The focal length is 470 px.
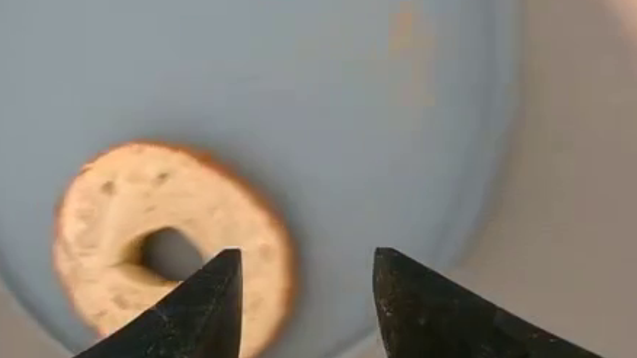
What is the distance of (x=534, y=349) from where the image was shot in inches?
2.55

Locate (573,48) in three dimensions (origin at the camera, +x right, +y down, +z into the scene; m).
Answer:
(0.083, -0.043, 0.164)

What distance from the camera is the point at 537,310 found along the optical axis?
17.0 centimetres

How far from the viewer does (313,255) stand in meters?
0.186

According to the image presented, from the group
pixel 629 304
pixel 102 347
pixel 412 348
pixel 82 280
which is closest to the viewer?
pixel 102 347

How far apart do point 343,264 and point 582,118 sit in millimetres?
94

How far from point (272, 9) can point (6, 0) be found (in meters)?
0.144

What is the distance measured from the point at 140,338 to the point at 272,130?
13.5 centimetres

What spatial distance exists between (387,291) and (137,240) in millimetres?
125

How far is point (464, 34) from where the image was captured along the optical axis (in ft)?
0.547

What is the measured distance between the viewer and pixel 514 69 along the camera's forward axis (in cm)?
16.1

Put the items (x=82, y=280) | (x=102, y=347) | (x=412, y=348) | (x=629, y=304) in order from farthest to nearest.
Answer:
1. (x=82, y=280)
2. (x=629, y=304)
3. (x=412, y=348)
4. (x=102, y=347)

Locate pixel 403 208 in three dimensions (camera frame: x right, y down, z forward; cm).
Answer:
(3.0, 1.1, 17.6)

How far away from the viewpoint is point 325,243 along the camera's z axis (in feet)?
0.606

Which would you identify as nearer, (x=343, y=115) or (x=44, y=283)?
(x=343, y=115)

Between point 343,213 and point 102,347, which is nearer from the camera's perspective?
point 102,347

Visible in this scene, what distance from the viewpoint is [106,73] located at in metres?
0.212

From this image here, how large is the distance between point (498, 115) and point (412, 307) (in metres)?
0.094

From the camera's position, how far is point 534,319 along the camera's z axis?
0.557ft

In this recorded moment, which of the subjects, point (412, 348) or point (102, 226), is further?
point (102, 226)

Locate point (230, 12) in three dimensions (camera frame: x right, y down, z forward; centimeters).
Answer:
(-3.7, -6.9, 19.4)

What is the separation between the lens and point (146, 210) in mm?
188

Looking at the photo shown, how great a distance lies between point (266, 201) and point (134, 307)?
0.230 ft
